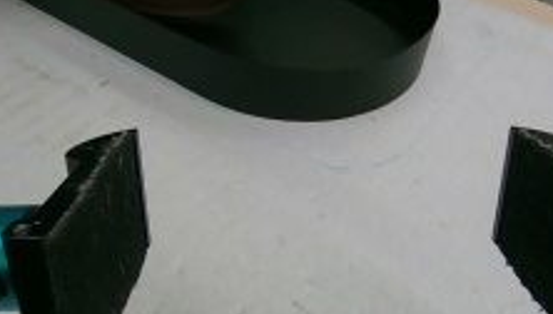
I want to know how far the surface at (317, 208) is from the camera. In mm, please. No need to be exact. 221 mm
I want to know how far the surface at (516, 185) is from the camera. In mm, please. No need to be exact. 102 mm
I want to know how far the surface at (105, 3) is from the camera. In mm, please. No need to be exact. 273 mm
I want to know how far the surface at (312, 16) is from the camera. In mm, please. No need to be exact. 331 mm
I want to know how far the surface at (300, 158) is from the camera. In mm, please. No need to be exact. 241 mm
I want to know how far the surface at (474, 31) is from the camera. In mm, please. No need to be exact. 336 mm
What distance separates the surface at (185, 95) from the camera, in mm? No need to be exact. 267 mm
